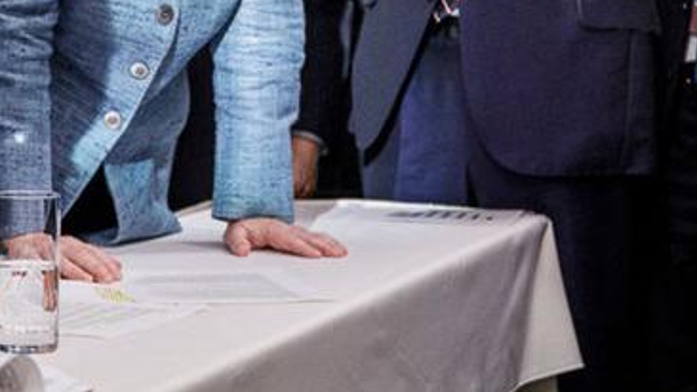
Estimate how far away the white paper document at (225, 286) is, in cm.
214.1
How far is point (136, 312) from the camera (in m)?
1.993
